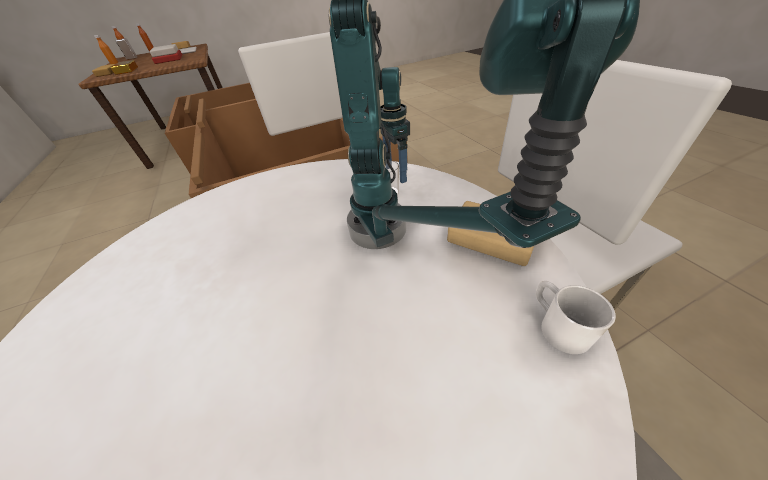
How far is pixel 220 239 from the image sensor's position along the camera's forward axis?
0.766 meters

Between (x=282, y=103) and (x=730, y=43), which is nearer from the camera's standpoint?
(x=282, y=103)

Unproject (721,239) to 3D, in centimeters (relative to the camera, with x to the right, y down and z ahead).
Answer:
(181.2, -0.3, 152.7)

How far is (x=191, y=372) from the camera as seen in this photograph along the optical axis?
1.650ft

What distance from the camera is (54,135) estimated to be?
365.4 centimetres

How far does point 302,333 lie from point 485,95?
378.1cm

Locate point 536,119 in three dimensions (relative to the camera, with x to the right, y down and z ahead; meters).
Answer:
(0.101, -0.080, 0.188)

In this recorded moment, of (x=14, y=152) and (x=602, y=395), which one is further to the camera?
(x=14, y=152)

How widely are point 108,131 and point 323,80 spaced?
13.814 feet

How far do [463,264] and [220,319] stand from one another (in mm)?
521

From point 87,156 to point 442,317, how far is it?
4.472 metres

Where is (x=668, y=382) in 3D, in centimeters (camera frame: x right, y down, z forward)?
(106.0, 53.1, 105.9)

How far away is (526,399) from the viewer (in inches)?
16.76

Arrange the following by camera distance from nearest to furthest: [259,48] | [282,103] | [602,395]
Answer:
[602,395] < [259,48] < [282,103]

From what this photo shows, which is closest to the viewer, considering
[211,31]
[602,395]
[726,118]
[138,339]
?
[602,395]

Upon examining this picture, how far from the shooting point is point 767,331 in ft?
3.807

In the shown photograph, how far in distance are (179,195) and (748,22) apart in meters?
5.596

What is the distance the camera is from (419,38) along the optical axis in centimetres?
481.5

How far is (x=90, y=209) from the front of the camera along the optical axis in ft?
7.689

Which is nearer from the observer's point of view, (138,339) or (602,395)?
(602,395)

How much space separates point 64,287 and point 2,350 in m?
0.157

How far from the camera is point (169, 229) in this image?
32.27 inches

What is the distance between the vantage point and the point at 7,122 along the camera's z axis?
295.5 cm
